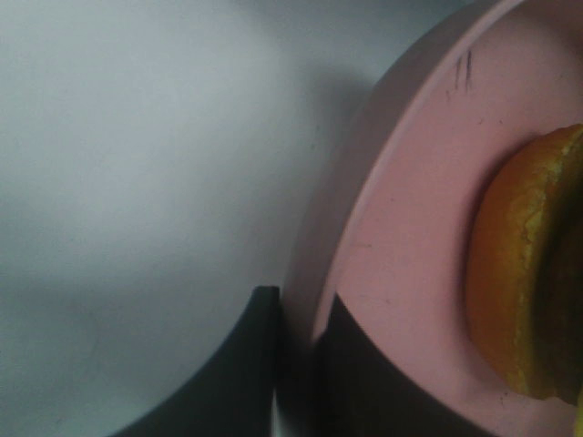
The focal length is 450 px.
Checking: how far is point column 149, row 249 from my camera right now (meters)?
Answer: 0.182 meters, roughly.
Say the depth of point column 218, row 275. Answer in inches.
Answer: Point column 218, row 275 sits about 8.1 inches away.
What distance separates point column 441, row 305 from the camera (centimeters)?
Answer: About 14.8 centimeters.
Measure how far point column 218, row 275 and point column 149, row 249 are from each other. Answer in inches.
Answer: I get 1.4 inches.
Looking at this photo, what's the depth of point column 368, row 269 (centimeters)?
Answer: The depth is 12.7 centimeters.
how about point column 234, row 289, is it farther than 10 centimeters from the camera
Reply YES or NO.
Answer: YES
